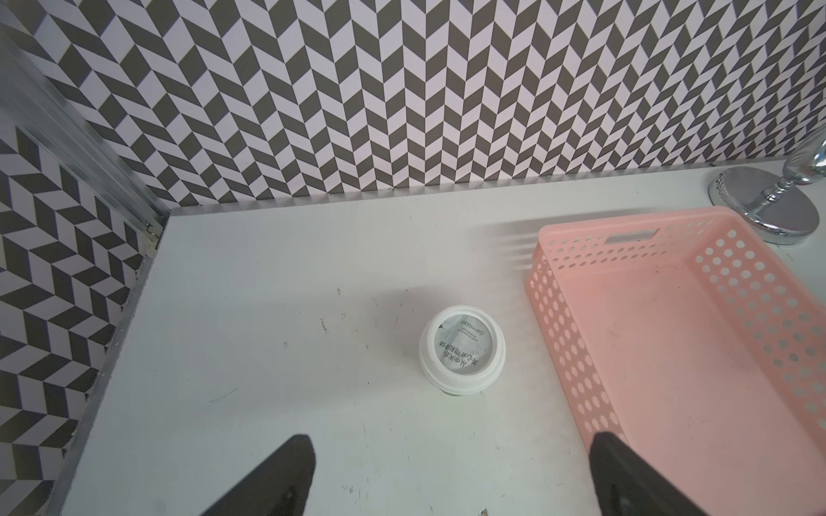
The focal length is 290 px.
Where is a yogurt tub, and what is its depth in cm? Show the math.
Pixel: (463, 339)
Endpoints: (431, 381), (493, 320)
Size in the image = √((493 − 431)² + (381 − 320)²) = 87 px
True size ≈ 7.1 cm
Depth = focal length × true size ÷ size in the image = 290 × 7.1 ÷ 87 = 23.7 cm
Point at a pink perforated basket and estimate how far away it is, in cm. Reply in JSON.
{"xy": [684, 327], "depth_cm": 35.0}
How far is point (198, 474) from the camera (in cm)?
24.8
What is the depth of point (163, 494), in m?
0.24
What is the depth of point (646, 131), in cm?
47.3
